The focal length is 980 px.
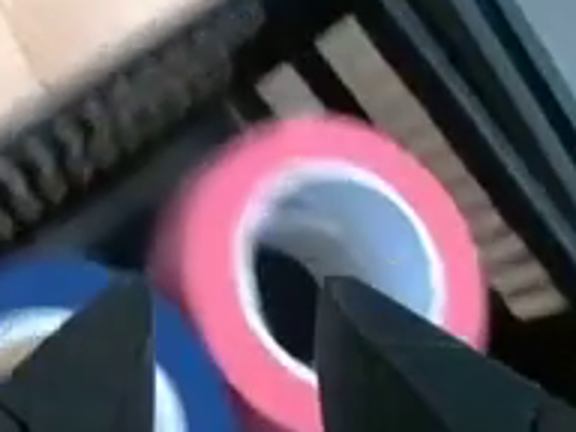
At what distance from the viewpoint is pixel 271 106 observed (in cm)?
22.5

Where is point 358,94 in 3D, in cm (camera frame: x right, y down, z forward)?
(1.4, -2.6, 21.1)

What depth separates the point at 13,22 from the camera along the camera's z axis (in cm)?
21.7

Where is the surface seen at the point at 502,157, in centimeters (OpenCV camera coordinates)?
(4.2, -1.2, 20.3)

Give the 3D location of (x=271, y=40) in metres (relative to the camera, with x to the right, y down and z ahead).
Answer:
(-0.004, -0.038, 0.210)

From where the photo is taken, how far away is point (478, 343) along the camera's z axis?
18.9cm

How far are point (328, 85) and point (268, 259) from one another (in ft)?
0.143

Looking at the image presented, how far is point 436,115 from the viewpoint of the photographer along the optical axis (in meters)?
0.203

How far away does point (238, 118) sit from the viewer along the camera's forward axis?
22.8cm

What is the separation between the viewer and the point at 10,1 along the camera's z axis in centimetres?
21.8

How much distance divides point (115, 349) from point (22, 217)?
0.373 ft

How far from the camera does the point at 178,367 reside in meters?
0.160

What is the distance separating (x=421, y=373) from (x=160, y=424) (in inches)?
3.25

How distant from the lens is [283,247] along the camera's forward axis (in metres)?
0.194

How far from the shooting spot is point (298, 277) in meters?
0.196
